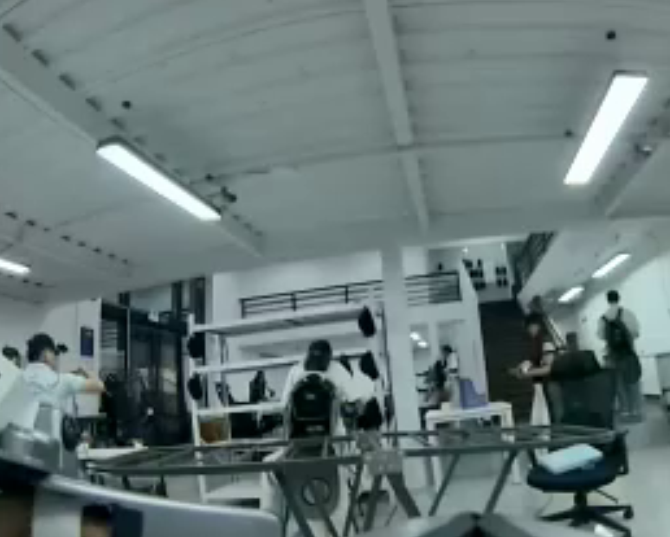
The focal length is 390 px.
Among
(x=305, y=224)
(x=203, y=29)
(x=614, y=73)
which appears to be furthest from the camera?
(x=305, y=224)

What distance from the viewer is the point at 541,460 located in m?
1.86

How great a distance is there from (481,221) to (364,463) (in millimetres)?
3801

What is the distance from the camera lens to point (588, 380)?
1996mm

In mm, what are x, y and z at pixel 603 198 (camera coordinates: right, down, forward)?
(2803, -866, 3520)

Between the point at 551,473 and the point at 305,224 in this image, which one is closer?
the point at 551,473

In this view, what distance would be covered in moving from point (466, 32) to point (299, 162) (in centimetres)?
171.1

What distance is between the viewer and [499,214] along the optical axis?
4.10 metres

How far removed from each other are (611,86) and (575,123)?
40.64 inches

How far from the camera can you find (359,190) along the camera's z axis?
386.2 cm

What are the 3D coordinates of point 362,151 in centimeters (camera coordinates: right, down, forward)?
(18.6, -92.2, 313.2)

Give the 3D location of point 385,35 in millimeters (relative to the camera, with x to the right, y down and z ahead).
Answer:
(182, -1161, 1853)

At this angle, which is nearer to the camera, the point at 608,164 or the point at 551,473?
the point at 551,473

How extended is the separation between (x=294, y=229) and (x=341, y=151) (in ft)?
5.58

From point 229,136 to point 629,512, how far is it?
3.77 meters

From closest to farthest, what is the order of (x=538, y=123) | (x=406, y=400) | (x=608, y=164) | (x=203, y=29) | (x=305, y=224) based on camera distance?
(x=203, y=29)
(x=538, y=123)
(x=608, y=164)
(x=406, y=400)
(x=305, y=224)

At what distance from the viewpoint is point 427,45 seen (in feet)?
6.95

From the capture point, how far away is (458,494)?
308.4cm

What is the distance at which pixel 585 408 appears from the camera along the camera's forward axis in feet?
6.38

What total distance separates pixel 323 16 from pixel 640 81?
169.7cm

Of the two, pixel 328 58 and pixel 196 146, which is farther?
pixel 196 146

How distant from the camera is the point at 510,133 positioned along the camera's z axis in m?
2.83

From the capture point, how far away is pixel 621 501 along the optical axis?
1.87 m
